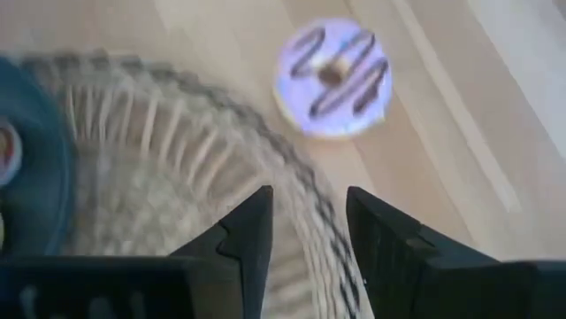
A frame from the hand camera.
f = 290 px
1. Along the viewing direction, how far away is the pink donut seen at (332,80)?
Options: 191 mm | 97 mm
191 mm
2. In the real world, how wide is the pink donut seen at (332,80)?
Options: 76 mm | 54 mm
76 mm
